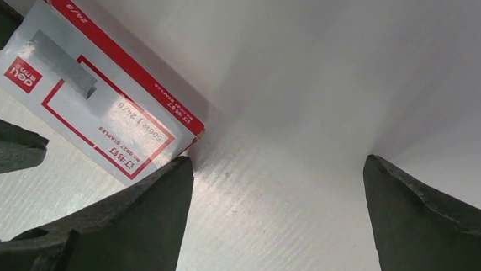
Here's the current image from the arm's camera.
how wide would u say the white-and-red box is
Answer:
0.040 metres
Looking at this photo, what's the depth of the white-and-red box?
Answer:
0.125 metres
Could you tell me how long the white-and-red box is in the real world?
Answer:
0.067 metres
